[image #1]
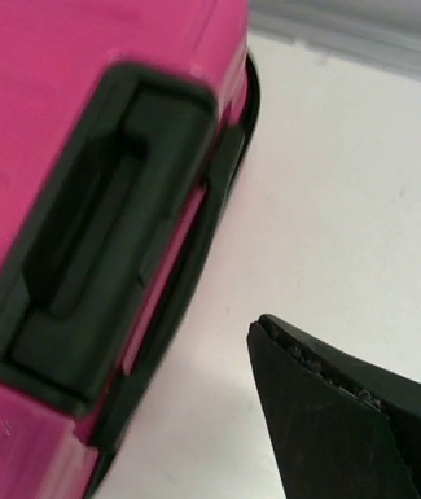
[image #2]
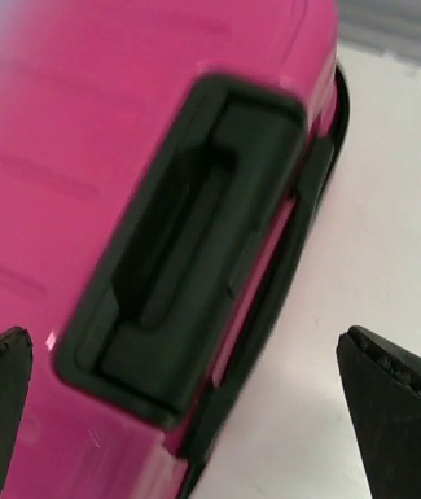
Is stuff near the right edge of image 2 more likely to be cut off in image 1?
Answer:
No
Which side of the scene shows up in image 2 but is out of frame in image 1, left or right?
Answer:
Left
